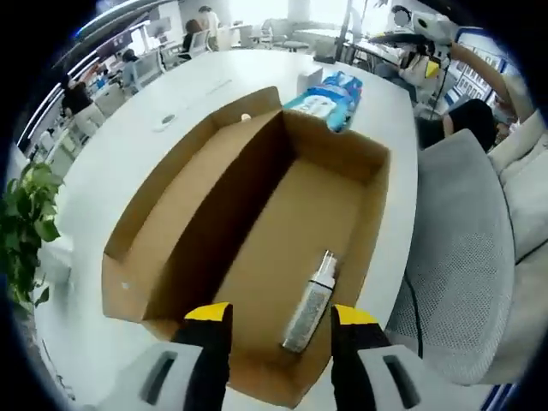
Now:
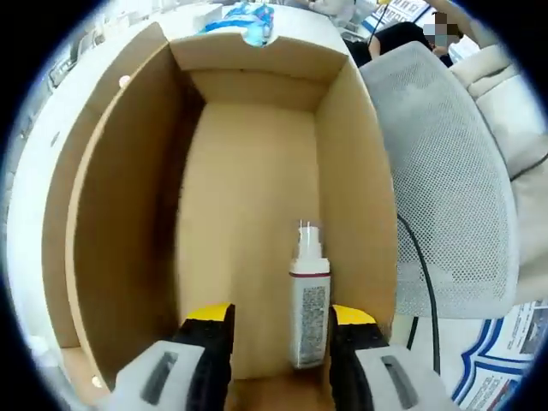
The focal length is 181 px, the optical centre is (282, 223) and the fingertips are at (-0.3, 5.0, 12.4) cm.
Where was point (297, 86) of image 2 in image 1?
[357, 164]
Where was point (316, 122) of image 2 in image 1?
[364, 193]
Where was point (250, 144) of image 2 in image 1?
[316, 196]
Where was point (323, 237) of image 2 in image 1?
[338, 266]
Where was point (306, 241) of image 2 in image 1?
[326, 264]
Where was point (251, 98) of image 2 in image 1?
[326, 164]
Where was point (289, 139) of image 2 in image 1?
[342, 200]
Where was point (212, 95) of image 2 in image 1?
[302, 154]
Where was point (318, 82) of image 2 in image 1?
[371, 166]
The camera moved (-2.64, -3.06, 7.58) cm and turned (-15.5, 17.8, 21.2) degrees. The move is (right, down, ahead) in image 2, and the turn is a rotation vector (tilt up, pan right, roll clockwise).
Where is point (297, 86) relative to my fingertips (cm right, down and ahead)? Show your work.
Same point in image 1: (357, 164)
Lens distortion: too large to triangulate
Depth ≈ 14.0 cm
Right of the camera ≈ 1.5 cm
Down from the camera ≈ -13.5 cm
Offset = (right, down, depth) - fingertips = (1.5, -13.5, 14.0) - (-0.3, 5.0, 12.4) = (1.8, -18.5, 1.6) cm
If I closed now, would that point be between the fingertips? no
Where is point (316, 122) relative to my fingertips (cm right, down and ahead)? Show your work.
Same point in image 1: (364, 193)
Lens distortion: too large to triangulate
Depth ≈ 17.0 cm
Right of the camera ≈ 3.6 cm
Down from the camera ≈ -10.9 cm
Offset = (right, down, depth) - fingertips = (3.6, -10.9, 17.0) - (-0.3, 5.0, 12.4) = (3.9, -15.9, 4.6) cm
If I closed now, would that point be between the fingertips? no
